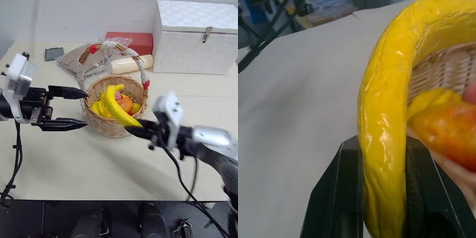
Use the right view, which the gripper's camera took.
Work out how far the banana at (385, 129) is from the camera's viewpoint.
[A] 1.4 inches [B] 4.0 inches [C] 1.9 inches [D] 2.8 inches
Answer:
[D] 2.8 inches
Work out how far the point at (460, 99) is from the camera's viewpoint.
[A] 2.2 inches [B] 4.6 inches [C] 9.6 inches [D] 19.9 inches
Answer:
[C] 9.6 inches
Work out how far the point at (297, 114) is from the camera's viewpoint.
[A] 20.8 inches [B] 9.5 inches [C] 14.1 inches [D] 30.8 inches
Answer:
[C] 14.1 inches
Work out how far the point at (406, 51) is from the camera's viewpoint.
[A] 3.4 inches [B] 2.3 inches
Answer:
[A] 3.4 inches
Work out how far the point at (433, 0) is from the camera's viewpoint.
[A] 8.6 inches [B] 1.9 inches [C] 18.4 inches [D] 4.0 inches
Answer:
[D] 4.0 inches
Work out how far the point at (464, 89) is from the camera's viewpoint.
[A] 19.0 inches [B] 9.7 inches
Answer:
[B] 9.7 inches
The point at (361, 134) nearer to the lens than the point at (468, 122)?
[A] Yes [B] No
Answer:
[A] Yes
